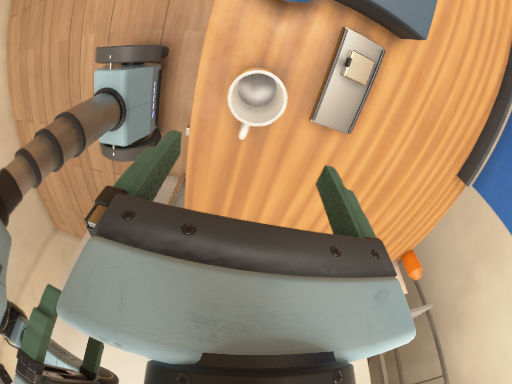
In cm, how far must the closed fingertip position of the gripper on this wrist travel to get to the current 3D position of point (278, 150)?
24.0

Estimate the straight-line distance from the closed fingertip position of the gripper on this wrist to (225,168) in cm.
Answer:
26.2

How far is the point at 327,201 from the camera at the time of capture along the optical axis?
0.138m

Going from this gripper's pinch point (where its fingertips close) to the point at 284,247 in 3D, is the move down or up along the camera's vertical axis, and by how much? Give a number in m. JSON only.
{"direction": "down", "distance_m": 0.043}

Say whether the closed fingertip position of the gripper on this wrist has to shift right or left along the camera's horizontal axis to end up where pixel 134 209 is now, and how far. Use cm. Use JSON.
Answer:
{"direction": "left", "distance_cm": 3.8}

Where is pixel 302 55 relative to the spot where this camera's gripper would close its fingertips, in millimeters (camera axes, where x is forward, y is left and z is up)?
(118, -76, 193)

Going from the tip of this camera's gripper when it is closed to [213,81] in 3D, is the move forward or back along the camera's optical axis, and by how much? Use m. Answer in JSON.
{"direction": "forward", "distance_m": 0.146}

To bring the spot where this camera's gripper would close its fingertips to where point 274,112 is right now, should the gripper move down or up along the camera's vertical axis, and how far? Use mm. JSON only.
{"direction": "up", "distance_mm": 86}

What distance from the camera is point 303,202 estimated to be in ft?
1.520

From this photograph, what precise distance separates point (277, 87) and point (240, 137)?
10.1cm

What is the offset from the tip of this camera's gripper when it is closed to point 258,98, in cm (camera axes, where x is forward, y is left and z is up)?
(16.1, -0.6, 12.9)

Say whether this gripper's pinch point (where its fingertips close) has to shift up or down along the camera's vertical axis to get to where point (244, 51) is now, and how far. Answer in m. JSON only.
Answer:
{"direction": "up", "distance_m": 0.195}

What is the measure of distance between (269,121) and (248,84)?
3.67 inches

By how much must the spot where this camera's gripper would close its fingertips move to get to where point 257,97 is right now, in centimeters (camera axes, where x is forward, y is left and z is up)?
(16.0, -0.4, 13.1)

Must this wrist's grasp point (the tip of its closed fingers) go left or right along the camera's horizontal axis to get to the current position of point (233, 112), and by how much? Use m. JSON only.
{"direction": "left", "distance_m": 0.027}

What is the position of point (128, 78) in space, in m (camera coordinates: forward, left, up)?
(0.594, 0.493, 0.439)

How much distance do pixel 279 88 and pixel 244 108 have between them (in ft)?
0.206

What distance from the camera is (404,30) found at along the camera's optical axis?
18.2 centimetres

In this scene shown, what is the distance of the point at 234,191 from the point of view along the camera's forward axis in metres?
0.442

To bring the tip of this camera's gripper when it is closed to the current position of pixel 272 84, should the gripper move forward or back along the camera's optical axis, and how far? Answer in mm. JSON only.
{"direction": "forward", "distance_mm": 146}
